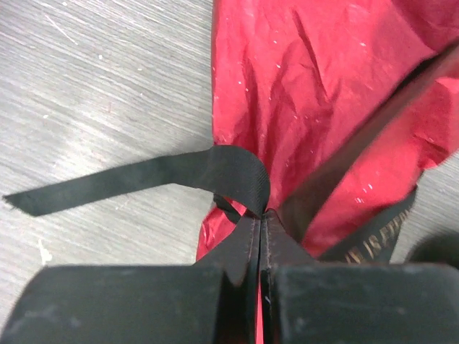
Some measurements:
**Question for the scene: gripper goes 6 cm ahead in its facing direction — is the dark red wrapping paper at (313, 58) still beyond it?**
Yes.

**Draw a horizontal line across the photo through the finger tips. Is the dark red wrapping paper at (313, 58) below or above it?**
The dark red wrapping paper at (313, 58) appears above the finger tips in the photo.

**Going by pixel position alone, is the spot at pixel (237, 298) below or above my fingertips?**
The spot at pixel (237, 298) appears below the fingertips in the camera image.

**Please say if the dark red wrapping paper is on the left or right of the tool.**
For the dark red wrapping paper, it's right.

